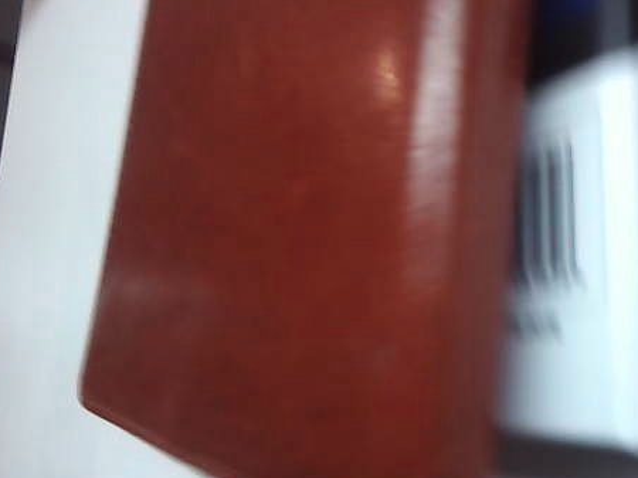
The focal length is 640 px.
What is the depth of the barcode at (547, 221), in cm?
10.4
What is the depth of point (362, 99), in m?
0.109
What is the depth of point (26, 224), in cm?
60.3
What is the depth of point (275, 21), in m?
0.135
